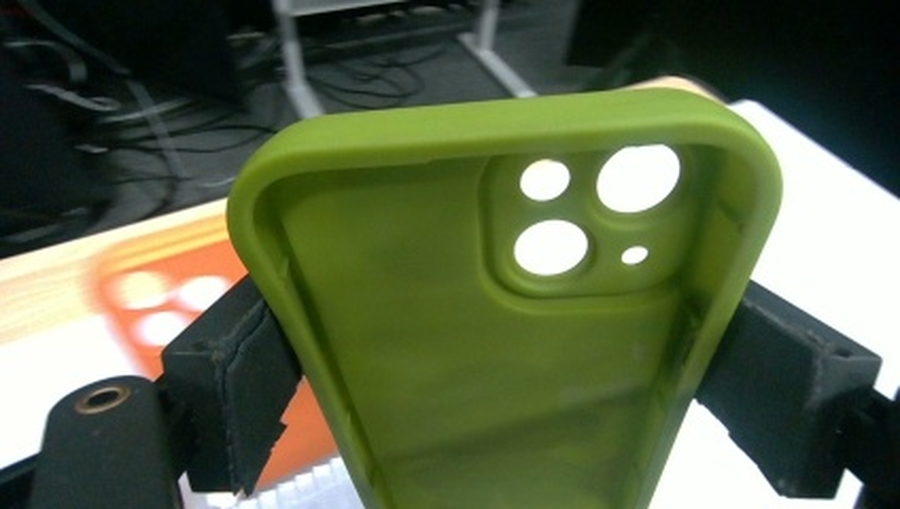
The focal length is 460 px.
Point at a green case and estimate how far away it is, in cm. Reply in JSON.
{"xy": [504, 376], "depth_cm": 9.2}
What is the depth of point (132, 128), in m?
1.374
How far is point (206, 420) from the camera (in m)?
0.067
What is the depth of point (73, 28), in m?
1.220
